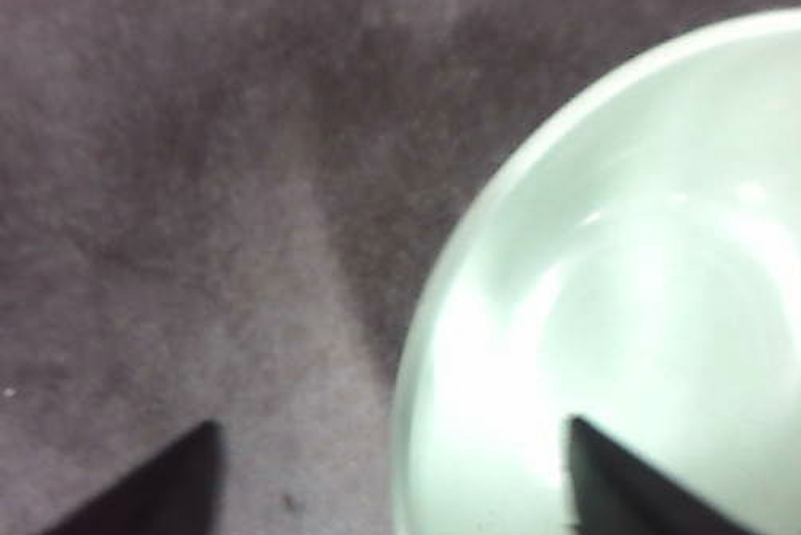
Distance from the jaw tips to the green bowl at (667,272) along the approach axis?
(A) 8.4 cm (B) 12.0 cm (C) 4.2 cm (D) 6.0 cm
(C)
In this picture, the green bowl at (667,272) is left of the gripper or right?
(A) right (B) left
(A)
